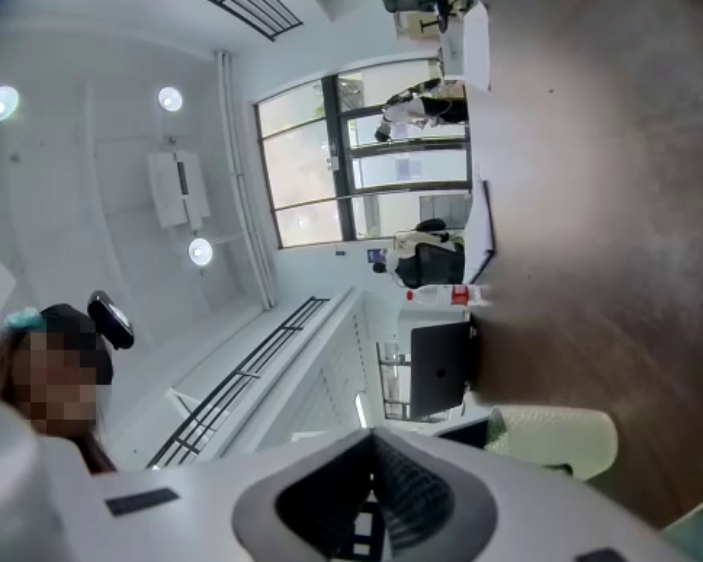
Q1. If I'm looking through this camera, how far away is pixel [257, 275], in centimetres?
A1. Pixel [257, 275] sits about 495.4 centimetres away.

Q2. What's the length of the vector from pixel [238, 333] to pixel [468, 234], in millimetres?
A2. They're about 4798 millimetres apart.

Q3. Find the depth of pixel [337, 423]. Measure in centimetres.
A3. It's 370.8 centimetres away.

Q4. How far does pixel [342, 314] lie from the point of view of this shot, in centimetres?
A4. I'd estimate 373.5 centimetres.

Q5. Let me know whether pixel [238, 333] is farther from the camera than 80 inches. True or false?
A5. true

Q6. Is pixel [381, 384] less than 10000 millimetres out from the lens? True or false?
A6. true

